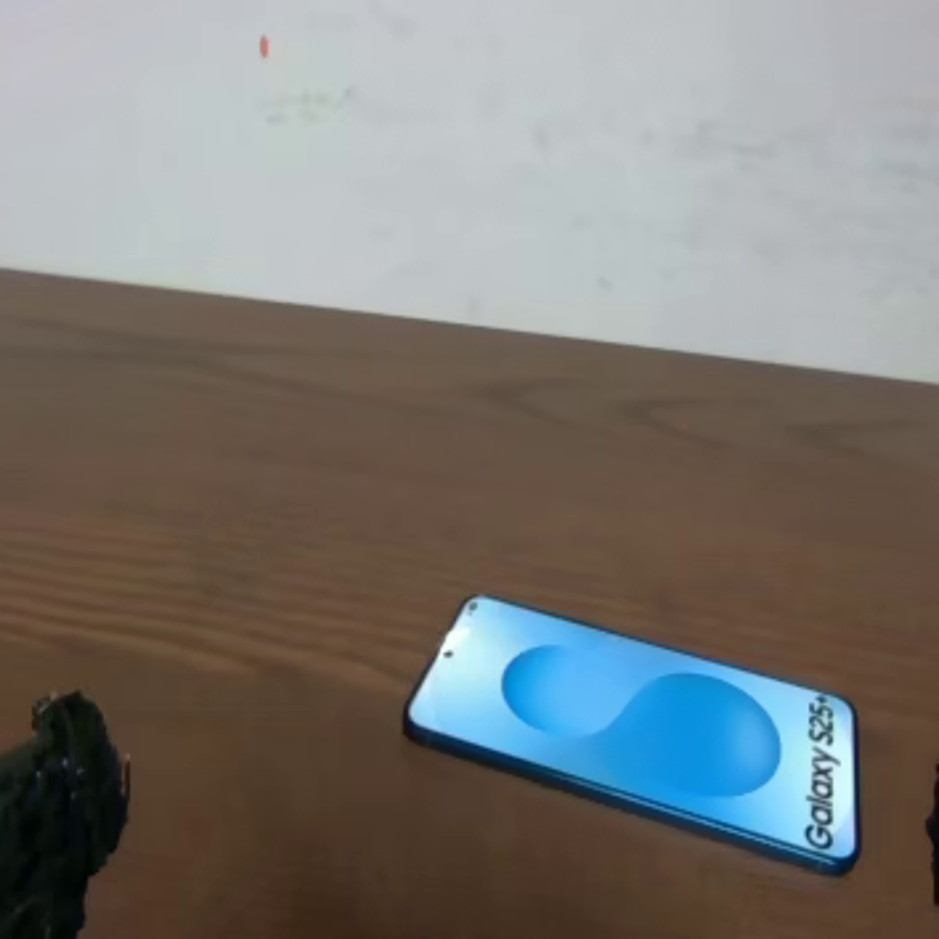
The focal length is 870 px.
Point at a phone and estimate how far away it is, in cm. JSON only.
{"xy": [683, 738], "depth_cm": 30.8}
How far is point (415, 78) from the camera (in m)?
0.54
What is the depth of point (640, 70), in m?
0.53
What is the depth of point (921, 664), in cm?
36.4
